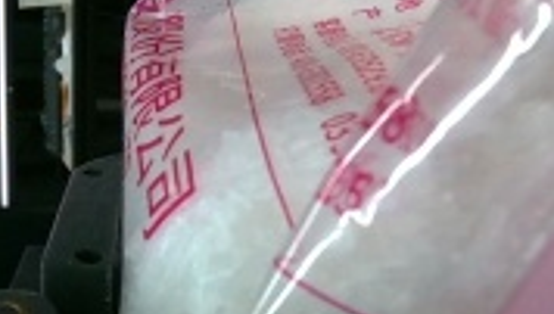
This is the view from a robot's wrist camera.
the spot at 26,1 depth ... 1317 millimeters
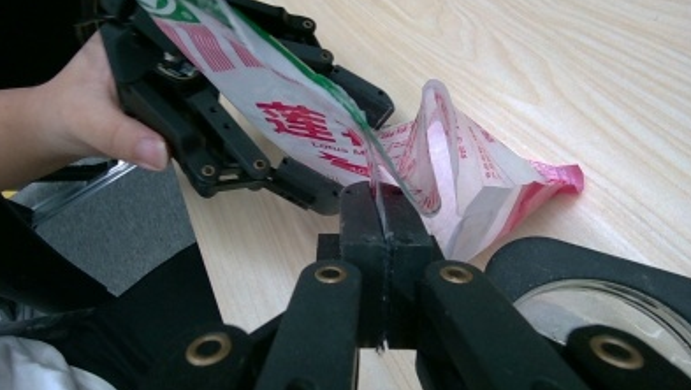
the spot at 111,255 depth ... 1116 millimeters
